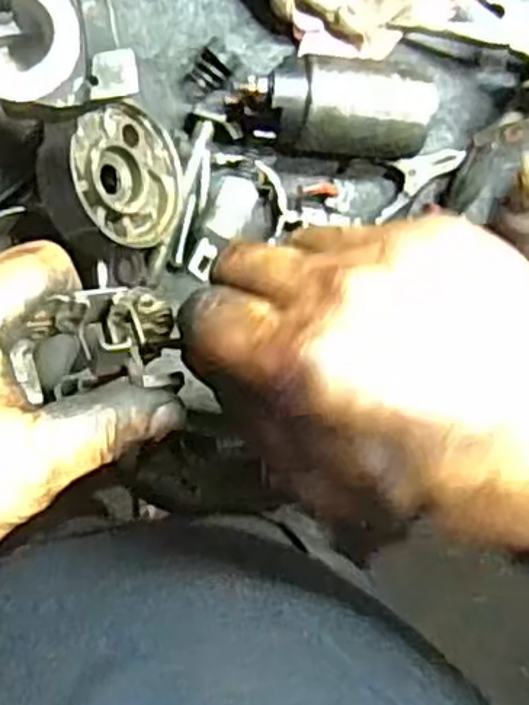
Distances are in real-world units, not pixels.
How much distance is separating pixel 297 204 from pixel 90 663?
312 millimetres

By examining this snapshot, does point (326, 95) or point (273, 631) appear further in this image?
point (326, 95)

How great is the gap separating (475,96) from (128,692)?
418mm

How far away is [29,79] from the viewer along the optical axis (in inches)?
13.19

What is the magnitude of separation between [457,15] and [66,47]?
0.297 metres

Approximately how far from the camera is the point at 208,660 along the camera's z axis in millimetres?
285

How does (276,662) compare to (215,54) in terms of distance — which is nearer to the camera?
(276,662)

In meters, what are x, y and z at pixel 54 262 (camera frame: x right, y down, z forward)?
(-0.066, -0.028, 0.274)

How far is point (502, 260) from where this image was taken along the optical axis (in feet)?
0.973

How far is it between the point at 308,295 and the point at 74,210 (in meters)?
0.206

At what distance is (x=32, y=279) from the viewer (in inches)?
10.54

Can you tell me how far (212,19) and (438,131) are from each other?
0.154m

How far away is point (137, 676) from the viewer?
0.904 ft

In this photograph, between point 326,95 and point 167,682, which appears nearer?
point 167,682

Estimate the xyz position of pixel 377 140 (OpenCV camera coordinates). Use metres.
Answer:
(0.061, -0.118, 0.497)

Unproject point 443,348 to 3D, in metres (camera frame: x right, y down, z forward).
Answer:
(0.054, -0.002, 0.288)

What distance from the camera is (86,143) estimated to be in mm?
448

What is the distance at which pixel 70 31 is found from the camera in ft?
1.108

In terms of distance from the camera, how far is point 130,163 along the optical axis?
1.553 ft

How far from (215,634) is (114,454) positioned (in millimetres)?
65

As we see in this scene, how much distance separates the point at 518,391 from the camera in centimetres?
29.0
